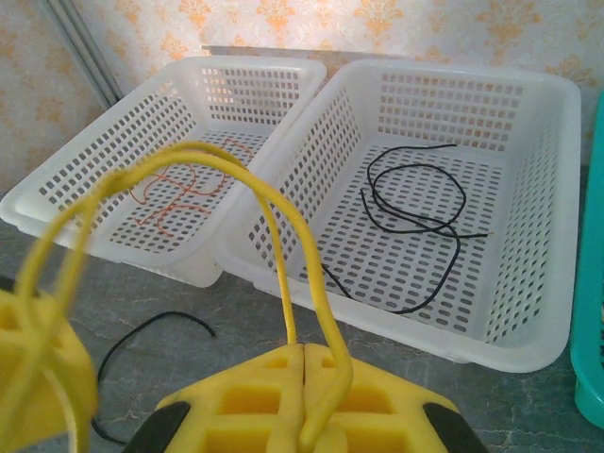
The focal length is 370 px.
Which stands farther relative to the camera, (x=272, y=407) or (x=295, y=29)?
(x=295, y=29)

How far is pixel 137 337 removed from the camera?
1.238 feet

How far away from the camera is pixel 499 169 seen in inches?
17.80

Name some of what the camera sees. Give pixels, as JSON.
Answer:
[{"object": "yellow cable", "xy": [275, 238]}, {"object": "reddish-brown cable", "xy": [175, 200]}]

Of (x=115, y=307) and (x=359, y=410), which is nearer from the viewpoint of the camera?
(x=359, y=410)

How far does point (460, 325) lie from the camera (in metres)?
0.332

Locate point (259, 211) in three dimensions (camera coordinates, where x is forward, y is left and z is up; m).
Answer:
(0.349, 0.044, 0.011)

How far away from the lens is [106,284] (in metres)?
0.430

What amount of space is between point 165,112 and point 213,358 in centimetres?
37.4

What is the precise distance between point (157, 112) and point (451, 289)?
0.460m

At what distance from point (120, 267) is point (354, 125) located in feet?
1.136

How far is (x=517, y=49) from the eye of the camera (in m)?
0.400

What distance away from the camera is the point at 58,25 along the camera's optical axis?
0.655 m

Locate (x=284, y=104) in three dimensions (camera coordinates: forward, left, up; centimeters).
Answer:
(53.4, 3.1, 17.3)

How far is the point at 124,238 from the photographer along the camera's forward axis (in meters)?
0.465

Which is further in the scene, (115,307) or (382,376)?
(115,307)

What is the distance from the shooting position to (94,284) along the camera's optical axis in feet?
1.417

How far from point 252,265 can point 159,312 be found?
0.557ft
